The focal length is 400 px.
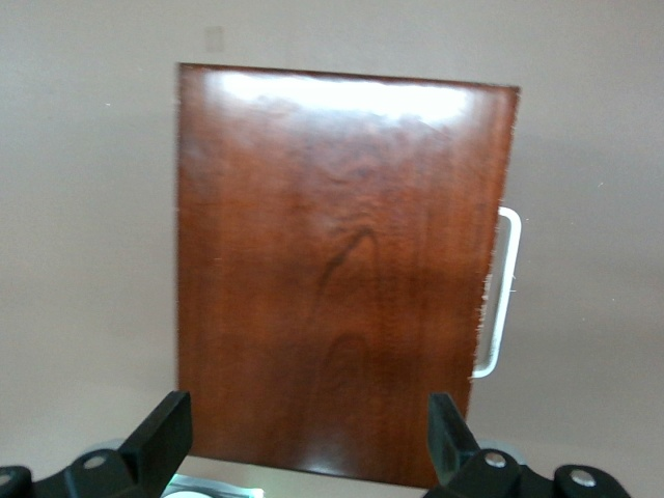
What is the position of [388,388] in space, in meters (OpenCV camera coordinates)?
(0.045, 0.115, 0.341)

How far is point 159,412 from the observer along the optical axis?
134 mm

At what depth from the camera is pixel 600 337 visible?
0.52m

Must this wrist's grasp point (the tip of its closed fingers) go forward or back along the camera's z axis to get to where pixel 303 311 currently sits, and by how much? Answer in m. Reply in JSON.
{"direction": "forward", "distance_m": 0.171}

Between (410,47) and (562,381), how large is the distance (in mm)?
477

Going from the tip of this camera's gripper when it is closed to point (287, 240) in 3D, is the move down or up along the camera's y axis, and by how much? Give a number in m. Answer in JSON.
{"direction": "up", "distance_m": 0.073}

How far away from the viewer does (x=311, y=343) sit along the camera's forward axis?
340mm

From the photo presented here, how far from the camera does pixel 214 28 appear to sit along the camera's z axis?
0.50 m

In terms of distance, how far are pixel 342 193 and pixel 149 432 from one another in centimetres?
22.5

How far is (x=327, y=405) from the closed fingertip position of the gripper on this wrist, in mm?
198

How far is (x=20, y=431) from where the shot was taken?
0.65 metres

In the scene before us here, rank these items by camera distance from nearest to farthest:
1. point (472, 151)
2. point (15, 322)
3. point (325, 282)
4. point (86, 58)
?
point (472, 151)
point (325, 282)
point (86, 58)
point (15, 322)

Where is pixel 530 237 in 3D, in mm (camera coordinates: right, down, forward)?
(247, -21, 507)

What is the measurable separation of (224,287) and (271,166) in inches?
4.27

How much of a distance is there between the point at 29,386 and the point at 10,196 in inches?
11.73

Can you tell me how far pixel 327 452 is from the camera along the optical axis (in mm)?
359

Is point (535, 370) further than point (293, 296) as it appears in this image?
Yes

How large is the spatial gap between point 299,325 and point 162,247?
31.6 centimetres

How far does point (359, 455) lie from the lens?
356mm

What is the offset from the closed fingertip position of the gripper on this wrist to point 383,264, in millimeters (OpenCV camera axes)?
(48, -54, 156)

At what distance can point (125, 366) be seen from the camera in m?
0.60

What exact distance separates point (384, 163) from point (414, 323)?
13.0 centimetres

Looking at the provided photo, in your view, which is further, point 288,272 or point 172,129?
point 172,129

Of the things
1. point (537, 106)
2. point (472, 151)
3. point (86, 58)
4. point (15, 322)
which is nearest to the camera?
point (472, 151)

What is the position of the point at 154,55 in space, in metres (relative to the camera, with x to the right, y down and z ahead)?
(-0.232, -0.254, 0.511)

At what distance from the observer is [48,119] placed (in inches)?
21.29

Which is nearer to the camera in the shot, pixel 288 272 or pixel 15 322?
pixel 288 272
